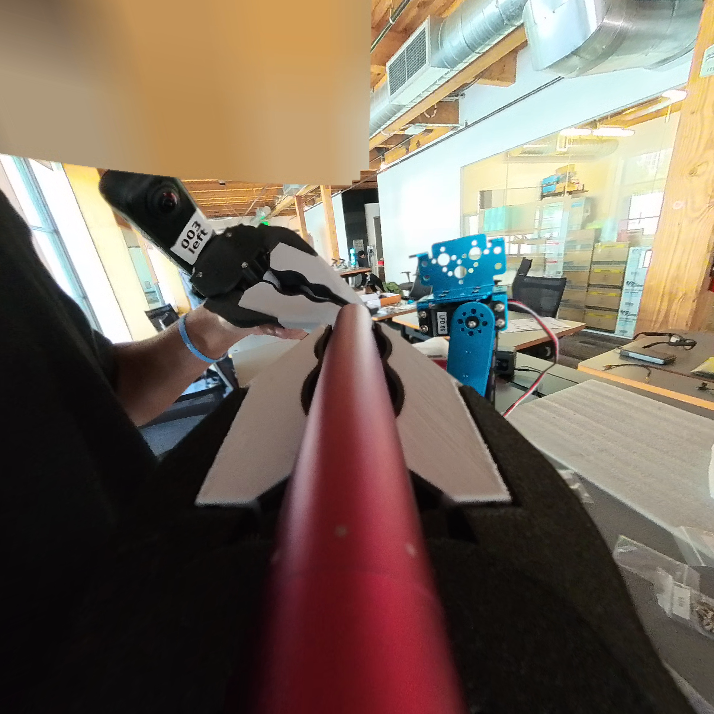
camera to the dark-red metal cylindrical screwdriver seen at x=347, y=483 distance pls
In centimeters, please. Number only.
5
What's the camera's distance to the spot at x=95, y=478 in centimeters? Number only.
21
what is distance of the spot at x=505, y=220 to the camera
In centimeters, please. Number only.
462
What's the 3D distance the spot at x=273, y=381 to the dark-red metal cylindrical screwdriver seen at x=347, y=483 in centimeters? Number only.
5
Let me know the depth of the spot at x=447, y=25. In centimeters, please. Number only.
242
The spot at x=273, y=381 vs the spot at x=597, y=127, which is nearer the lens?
spot at x=273, y=381
